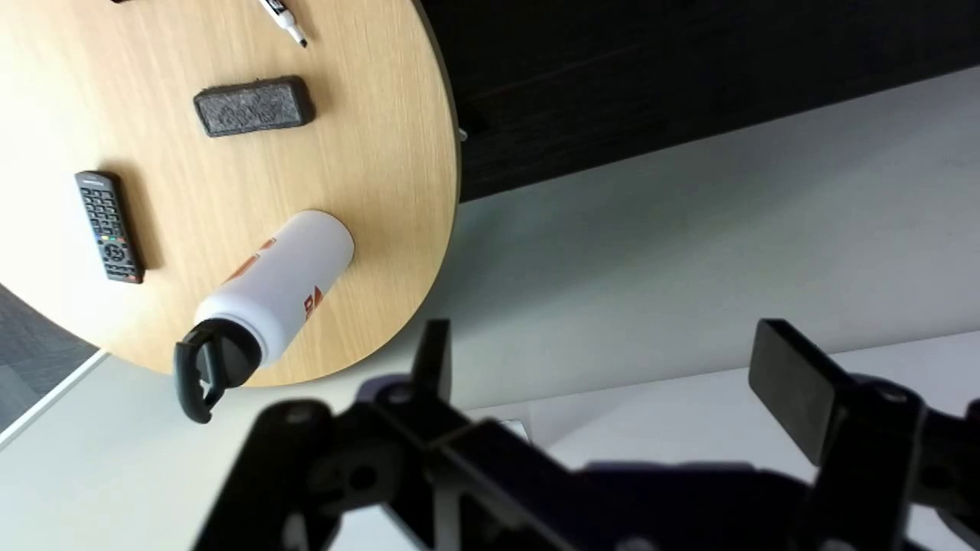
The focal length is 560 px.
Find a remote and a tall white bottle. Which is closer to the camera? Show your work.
Remote: pixel (111, 225), depth ≈ 73.6 cm
Tall white bottle: pixel (287, 276), depth ≈ 60.6 cm
Depths: 60.6 < 73.6
Closer: tall white bottle
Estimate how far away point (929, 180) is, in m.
0.832
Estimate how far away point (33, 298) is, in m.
0.840
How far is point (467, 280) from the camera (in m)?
1.034
